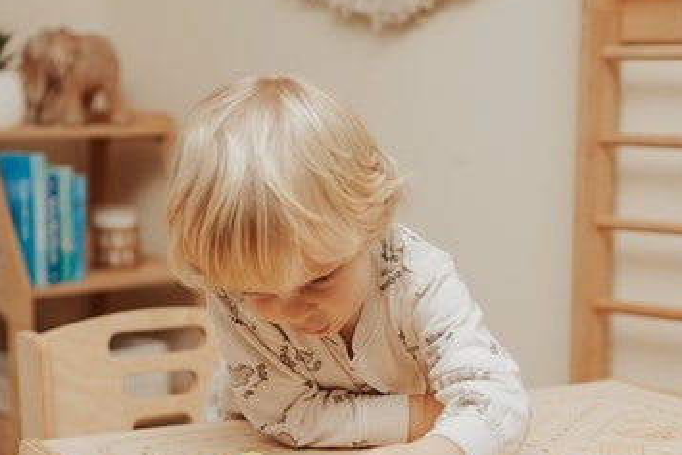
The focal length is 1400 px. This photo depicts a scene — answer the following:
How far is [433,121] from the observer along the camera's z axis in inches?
105

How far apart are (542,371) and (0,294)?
1.06 m

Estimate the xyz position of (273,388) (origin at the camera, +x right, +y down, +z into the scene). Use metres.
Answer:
(-0.08, 0.18, 1.56)

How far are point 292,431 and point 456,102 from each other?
121cm

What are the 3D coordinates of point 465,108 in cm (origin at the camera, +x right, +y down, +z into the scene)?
(23, -22, 262)

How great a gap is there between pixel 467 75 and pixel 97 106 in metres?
0.92

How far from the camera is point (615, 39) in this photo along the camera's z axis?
7.74ft

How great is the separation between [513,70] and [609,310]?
0.47m

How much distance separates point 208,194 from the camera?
4.40 ft

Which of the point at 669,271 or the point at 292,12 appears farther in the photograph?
the point at 292,12

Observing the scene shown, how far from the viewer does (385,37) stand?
2.75 metres

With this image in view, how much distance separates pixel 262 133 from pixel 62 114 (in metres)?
1.65

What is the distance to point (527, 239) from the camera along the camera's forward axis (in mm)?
2549

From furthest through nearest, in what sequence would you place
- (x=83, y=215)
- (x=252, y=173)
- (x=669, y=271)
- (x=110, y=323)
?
1. (x=83, y=215)
2. (x=669, y=271)
3. (x=110, y=323)
4. (x=252, y=173)

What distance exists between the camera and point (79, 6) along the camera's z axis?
129 inches

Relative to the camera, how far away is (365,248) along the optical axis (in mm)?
1456

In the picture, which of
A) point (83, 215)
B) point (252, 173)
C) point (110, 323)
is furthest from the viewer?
point (83, 215)

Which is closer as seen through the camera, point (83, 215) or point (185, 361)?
point (185, 361)

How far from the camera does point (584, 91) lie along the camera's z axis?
2.34m

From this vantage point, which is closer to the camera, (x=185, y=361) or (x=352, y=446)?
(x=352, y=446)

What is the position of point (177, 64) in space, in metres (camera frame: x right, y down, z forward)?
(-0.37, -0.36, 3.18)

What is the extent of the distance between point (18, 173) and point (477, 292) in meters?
0.93

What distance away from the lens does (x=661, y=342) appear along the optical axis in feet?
7.84
